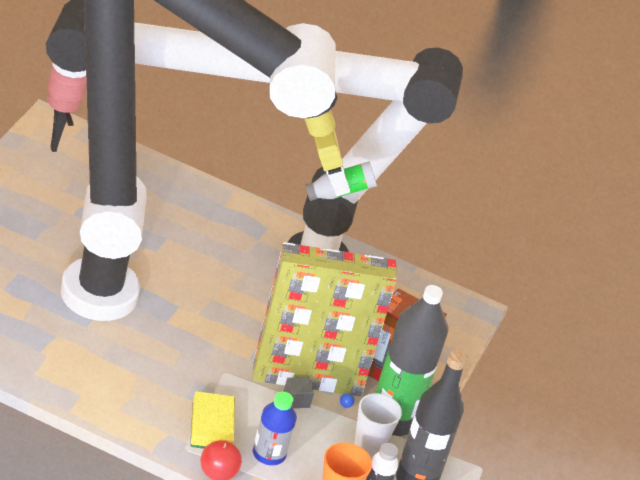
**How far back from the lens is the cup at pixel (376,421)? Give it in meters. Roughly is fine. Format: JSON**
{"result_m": 3.8}

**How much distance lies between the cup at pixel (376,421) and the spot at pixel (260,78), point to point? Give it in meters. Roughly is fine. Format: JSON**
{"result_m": 0.6}

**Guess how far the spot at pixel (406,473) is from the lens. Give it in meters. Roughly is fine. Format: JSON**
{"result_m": 3.8}

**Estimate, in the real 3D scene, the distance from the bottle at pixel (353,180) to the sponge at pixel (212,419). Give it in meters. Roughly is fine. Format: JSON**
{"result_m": 0.5}

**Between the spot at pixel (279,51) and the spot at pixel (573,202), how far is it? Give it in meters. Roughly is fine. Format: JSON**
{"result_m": 2.1}

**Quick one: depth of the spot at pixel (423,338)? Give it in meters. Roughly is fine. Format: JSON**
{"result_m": 3.7}

